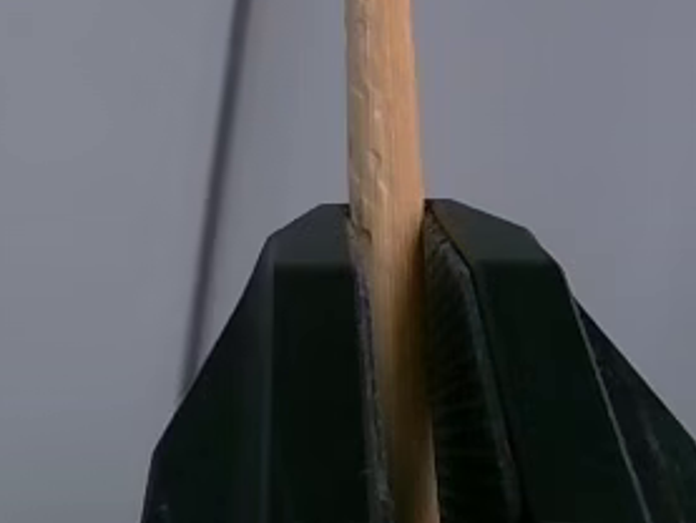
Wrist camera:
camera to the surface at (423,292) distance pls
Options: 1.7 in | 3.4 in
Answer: 3.4 in
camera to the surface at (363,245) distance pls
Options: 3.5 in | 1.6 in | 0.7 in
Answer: 3.5 in
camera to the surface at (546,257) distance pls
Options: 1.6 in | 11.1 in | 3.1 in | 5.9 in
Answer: 3.1 in
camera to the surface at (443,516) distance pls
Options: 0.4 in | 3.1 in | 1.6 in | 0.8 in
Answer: 3.1 in
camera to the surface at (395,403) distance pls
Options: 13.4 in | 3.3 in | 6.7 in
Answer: 3.3 in
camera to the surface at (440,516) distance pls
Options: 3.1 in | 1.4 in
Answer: 3.1 in
